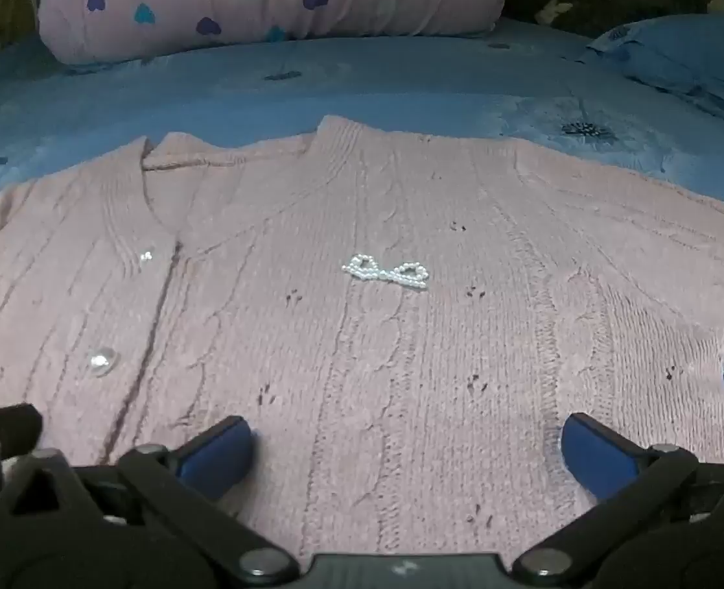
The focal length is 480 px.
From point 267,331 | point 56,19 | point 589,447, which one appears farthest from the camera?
point 56,19

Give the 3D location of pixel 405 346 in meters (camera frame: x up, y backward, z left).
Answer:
(-0.018, -0.170, -0.015)

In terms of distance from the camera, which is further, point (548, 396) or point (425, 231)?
point (425, 231)

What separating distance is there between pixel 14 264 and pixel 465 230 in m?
0.26

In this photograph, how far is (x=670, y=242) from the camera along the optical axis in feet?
0.69

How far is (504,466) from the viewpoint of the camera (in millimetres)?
129

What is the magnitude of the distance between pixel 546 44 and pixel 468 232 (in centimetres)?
67.5

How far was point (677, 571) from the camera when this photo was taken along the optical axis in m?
0.04

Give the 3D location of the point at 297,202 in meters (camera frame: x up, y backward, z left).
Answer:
(0.050, -0.258, 0.036)

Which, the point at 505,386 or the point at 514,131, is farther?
the point at 514,131

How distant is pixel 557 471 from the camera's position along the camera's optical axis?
0.12 metres

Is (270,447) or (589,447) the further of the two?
(270,447)

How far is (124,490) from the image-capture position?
7.7cm

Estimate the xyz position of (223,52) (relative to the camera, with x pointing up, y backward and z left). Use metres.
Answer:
(0.389, -0.690, 0.231)

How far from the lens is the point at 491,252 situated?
20.9 centimetres

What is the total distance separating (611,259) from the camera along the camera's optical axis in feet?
0.65

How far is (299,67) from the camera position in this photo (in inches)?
23.40

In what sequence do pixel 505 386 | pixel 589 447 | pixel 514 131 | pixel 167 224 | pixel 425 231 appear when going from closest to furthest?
pixel 589 447 < pixel 505 386 < pixel 425 231 < pixel 167 224 < pixel 514 131

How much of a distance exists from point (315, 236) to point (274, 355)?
0.08m

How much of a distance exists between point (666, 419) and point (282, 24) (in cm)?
77.6

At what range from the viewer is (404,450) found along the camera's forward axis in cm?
13.7

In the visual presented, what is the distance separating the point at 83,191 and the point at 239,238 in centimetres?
15.8

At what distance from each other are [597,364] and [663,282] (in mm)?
69
